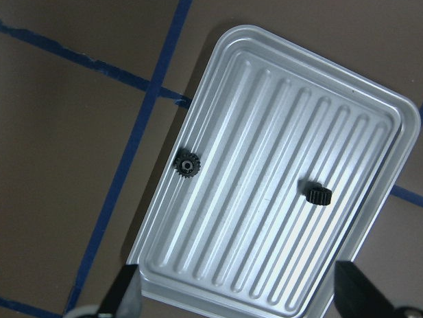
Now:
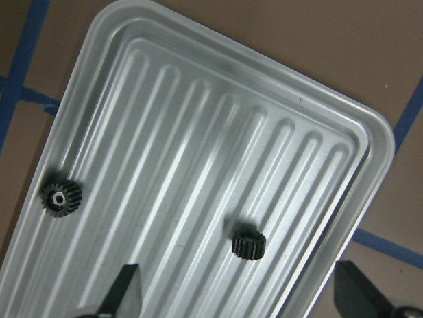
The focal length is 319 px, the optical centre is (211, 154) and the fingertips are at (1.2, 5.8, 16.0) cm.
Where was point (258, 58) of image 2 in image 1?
[326, 63]
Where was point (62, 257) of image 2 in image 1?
[183, 209]
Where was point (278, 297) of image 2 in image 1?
[337, 236]
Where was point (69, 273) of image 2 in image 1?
[187, 221]
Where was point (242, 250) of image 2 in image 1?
[316, 198]
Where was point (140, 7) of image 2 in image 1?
[248, 31]
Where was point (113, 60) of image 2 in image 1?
[225, 67]
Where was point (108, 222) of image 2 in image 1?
[217, 182]
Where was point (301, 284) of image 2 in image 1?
[353, 226]
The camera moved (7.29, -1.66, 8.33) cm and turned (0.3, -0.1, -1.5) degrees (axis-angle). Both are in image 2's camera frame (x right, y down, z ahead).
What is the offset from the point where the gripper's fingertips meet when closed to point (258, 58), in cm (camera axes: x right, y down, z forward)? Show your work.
Same point in image 1: (326, 63)
Lens distortion: small
Corrected for the turn = (326, 63) rotated by (-0.3, 0.1, 1.5) degrees = (329, 68)
Shift in x = 329 - 258 = 71 px
Pixels from centre = 329 - 211 = 118 px
Depth = (focal length * move right - pixels from centre * move ahead) / shift = (319 * 7.29 - 118 * 8.33) / 71 = (2325.51 - 982.94) / 71 = 1342.57 / 71 = 18.9 cm
Right of the camera = (x - centre x) * depth / focal length = (258 - 211) * 18.9 / 319 = 2.8 cm
Down from the camera = (y - centre y) * depth / focal length = (58 - 154) * 18.9 / 319 = -5.7 cm
Offset = (right, down, depth) - fingertips = (2.8, -5.7, 18.9) - (1.2, 5.8, 16.0) = (1.6, -11.5, 2.9) cm
Would closing now pinch that exact spot? no
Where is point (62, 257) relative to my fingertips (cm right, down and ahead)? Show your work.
Same point in image 1: (183, 209)
Lens distortion: small
Corrected for the turn = (183, 209) rotated by (-0.3, 0.1, 1.5) degrees = (182, 210)
Shift in x = 182 - 62 = 120 px
Pixels from centre = 182 - 211 = -29 px
Depth = (focal length * move right - pixels from centre * move ahead) / shift = (319 * 7.29 - (-29) * 8.33) / 120 = (2325.51 - (-241.57)) / 120 = 2567.08 / 120 = 21.4 cm
Right of the camera = (x - centre x) * depth / focal length = (62 - 211) * 21.4 / 319 = -10.0 cm
Down from the camera = (y - centre y) * depth / focal length = (257 - 154) * 21.4 / 319 = 6.9 cm
Offset = (right, down, depth) - fingertips = (-10.0, 6.9, 21.4) - (1.2, 5.8, 16.0) = (-11.2, 1.1, 5.4) cm
Would closing now pinch that exact spot? no
